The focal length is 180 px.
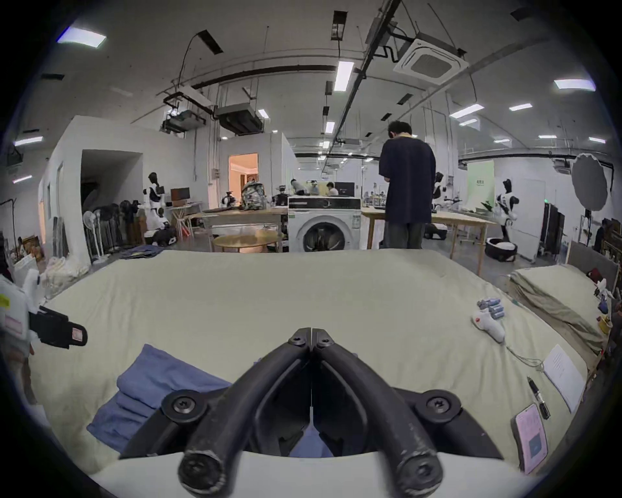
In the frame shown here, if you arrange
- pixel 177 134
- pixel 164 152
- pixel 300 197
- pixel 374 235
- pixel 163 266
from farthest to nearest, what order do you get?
1. pixel 177 134
2. pixel 164 152
3. pixel 374 235
4. pixel 300 197
5. pixel 163 266

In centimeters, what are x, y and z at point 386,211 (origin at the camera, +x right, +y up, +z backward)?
(57.8, 28.4, -130.4)

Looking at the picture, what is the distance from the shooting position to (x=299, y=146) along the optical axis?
8210mm

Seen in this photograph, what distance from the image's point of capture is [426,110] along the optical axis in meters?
4.534

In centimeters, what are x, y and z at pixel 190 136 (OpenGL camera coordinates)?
(-410.9, 382.8, -464.5)

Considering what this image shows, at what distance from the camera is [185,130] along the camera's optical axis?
436.4 cm

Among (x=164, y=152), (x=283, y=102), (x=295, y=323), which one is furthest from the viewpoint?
(x=283, y=102)

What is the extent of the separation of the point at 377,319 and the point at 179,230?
4.522 meters

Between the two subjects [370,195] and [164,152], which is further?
[370,195]

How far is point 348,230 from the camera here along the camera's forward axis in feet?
4.850

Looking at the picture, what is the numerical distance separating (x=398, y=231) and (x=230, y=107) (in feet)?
18.223

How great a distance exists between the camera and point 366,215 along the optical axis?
1.460 metres

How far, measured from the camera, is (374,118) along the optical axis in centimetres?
755.2

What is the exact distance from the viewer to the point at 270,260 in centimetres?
86.3

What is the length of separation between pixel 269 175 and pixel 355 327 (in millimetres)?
6343

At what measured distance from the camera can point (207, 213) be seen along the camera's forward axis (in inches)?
62.58

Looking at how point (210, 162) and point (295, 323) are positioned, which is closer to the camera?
point (295, 323)

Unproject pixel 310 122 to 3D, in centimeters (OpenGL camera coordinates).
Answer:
(-3.3, 621.5, -765.0)

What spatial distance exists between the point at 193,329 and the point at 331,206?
1249 millimetres

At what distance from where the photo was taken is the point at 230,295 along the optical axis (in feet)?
1.815

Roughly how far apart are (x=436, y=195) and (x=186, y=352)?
464.8 centimetres

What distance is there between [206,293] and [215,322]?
17.2cm

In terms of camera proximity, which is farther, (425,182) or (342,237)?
(342,237)
